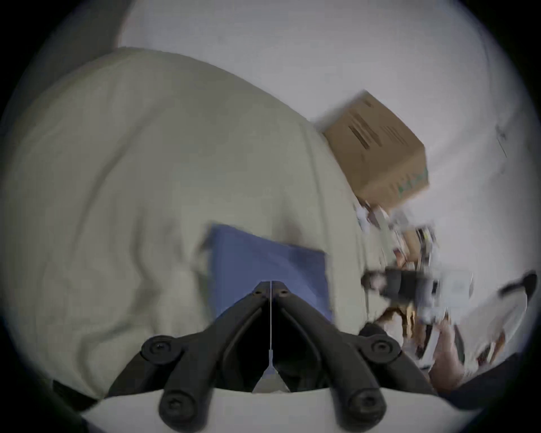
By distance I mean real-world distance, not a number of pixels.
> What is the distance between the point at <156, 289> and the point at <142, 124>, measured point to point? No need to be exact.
29 centimetres
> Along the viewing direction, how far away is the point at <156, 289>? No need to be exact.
14 centimetres
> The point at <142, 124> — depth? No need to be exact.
20 centimetres
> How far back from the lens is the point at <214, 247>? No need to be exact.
21 centimetres
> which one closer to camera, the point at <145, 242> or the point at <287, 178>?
The point at <145, 242>
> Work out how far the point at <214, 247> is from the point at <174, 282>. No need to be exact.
7 centimetres
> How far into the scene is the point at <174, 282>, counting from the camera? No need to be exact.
16 centimetres
